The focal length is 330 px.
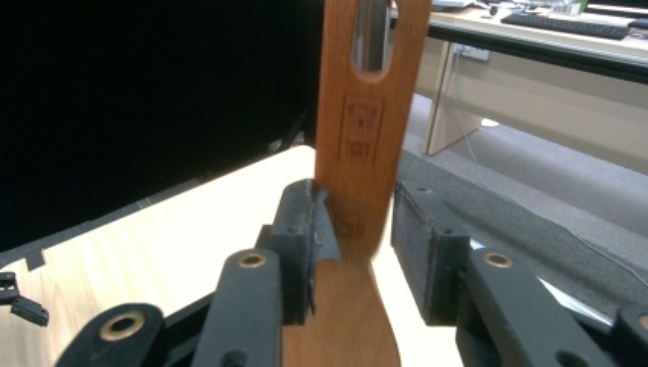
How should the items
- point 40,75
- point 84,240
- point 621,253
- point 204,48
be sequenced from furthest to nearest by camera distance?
point 621,253
point 204,48
point 40,75
point 84,240

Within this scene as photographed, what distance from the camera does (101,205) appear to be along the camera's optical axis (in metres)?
0.894

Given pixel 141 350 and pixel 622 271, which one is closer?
pixel 141 350

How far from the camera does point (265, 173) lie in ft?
2.247

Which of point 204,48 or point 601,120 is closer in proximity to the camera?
point 204,48

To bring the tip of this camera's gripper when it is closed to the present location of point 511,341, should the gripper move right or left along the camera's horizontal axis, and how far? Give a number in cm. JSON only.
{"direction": "right", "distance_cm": 2.1}

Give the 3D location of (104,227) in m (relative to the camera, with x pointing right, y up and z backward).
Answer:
(-0.371, -0.075, -0.560)

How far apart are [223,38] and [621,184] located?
6.568ft

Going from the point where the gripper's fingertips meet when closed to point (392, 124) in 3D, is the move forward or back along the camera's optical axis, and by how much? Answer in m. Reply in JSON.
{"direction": "back", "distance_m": 0.022}

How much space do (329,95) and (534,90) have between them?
157.9cm

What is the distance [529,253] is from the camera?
1.355 meters

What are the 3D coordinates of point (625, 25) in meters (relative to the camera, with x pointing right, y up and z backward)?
(1.159, 0.605, -1.270)

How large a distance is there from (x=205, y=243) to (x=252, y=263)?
1.655 ft

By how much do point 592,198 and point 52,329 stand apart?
203.9 cm

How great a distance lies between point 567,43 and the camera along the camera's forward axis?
917mm

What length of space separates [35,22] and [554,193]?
2002mm

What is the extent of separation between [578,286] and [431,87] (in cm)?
105.8

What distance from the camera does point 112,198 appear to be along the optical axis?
35.65 inches

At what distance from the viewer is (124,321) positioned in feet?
0.186

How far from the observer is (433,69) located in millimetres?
1631

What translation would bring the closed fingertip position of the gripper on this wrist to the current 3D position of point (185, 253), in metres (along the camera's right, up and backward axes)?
(-0.225, -0.103, -0.407)

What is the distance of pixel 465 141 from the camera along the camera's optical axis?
2.000 meters

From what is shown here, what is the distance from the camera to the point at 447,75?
158.1cm

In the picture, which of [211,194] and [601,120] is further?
[601,120]

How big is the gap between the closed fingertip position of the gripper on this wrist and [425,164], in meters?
1.822

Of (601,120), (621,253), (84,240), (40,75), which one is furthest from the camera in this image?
(621,253)

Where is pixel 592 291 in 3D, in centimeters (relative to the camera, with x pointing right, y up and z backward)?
(99.2, -39.9, -121.6)
